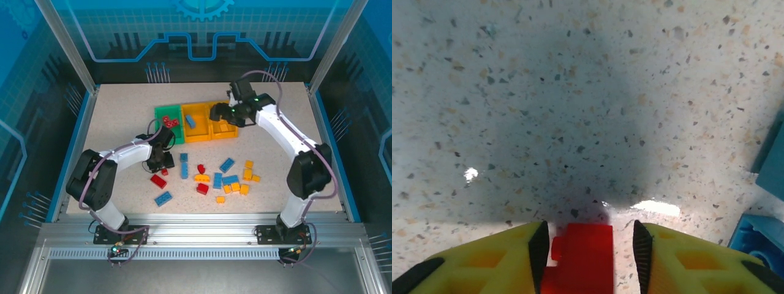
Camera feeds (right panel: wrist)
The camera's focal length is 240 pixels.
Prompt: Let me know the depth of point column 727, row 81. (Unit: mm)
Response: around 89 mm

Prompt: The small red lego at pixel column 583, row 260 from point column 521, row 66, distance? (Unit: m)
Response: around 0.069 m

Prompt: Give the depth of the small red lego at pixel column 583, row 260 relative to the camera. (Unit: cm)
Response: around 8.0 cm

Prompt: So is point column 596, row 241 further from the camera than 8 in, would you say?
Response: nope

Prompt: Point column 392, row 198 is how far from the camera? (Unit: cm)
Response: around 9.2 cm

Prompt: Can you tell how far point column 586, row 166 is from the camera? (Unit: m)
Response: around 0.095 m

